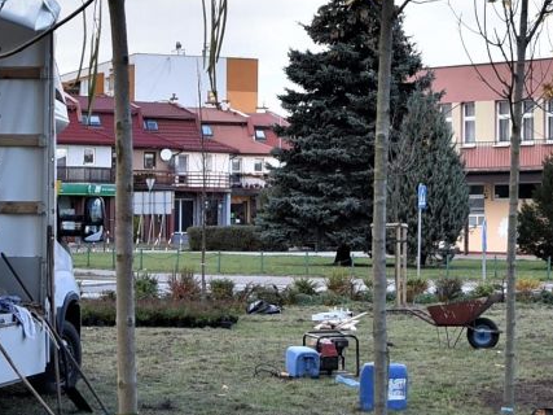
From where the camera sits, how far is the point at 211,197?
2900 inches

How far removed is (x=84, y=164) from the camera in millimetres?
63681

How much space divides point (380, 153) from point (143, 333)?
13.2 metres

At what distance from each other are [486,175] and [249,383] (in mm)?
38071

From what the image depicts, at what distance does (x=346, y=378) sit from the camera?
1360cm

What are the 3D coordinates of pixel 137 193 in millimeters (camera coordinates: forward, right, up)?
(56398, -6287, 625)

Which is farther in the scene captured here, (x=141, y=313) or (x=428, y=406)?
(x=141, y=313)

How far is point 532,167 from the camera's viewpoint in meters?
48.0

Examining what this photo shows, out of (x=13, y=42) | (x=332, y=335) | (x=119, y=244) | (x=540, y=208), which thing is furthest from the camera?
(x=540, y=208)

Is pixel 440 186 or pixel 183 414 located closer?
pixel 183 414

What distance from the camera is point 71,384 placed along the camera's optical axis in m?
11.2

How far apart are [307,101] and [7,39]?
99.0 feet

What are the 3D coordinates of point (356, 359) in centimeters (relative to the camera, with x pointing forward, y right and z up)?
(1440, 96, -181)

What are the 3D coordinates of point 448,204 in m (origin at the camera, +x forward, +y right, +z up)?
(38.13, 5.47, 0.10)

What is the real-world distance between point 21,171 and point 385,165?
5.03 meters

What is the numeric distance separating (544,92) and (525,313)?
13776mm

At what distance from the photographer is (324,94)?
4063 centimetres

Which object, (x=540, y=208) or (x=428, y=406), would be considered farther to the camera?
(x=540, y=208)

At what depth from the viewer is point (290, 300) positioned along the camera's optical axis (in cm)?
2503

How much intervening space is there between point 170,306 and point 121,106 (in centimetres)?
1758

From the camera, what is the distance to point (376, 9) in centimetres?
725

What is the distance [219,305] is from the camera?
22.4 metres

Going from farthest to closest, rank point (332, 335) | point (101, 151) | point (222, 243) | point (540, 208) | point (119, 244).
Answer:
point (101, 151), point (222, 243), point (540, 208), point (332, 335), point (119, 244)
